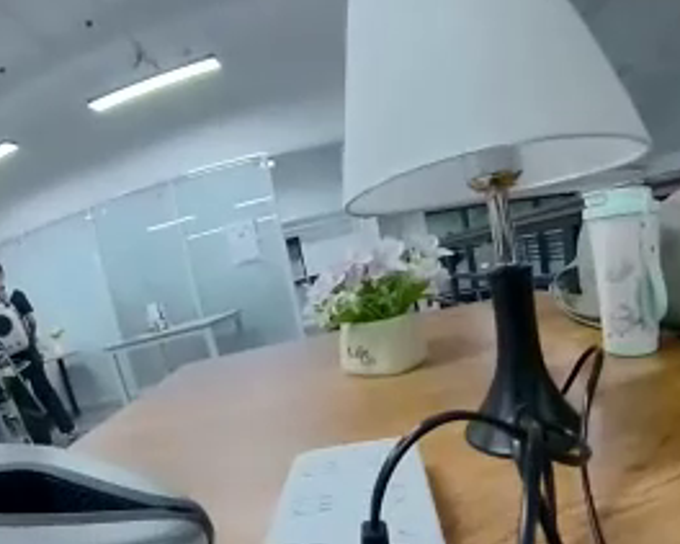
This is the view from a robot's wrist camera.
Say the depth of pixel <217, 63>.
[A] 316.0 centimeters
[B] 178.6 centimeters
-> A
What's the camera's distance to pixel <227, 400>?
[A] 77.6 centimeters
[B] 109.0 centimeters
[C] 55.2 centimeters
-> C
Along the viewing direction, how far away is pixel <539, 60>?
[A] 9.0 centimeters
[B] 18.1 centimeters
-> B
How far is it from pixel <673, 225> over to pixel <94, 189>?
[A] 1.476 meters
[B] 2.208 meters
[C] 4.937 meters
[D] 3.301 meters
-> C
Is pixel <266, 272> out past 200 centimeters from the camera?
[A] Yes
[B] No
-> A
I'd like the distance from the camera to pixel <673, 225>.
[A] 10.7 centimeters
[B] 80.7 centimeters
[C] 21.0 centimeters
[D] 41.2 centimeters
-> D
